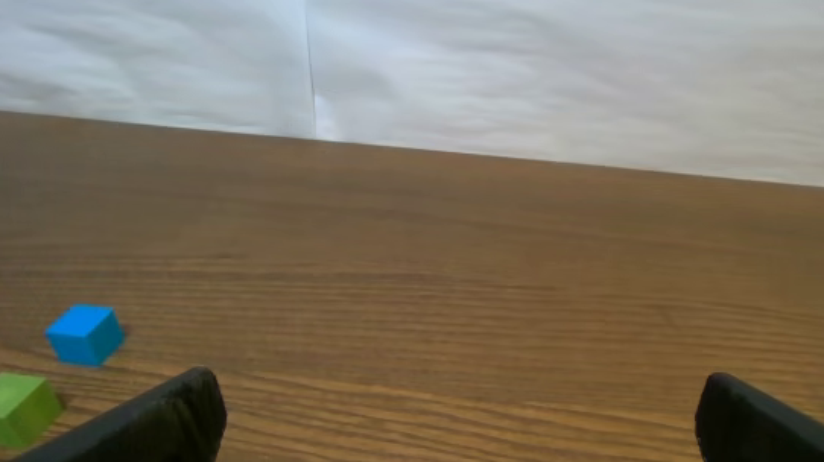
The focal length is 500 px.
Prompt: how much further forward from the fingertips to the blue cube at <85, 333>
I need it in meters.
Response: about 0.161 m

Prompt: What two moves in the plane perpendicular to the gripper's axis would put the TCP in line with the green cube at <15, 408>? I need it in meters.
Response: left by 0.229 m and down by 0.120 m

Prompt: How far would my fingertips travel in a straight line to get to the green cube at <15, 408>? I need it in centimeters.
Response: about 28.0 cm

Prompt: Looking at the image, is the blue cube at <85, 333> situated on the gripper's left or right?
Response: left

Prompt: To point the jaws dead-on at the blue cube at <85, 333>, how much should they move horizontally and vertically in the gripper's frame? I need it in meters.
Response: left by 0.229 m and down by 0.116 m

